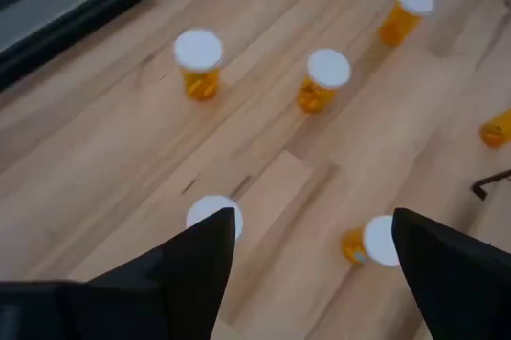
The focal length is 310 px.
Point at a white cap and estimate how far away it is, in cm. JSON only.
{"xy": [328, 63], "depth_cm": 32.3}
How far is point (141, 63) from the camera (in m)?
0.35
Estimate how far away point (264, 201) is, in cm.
33.2
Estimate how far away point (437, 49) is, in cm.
45.9
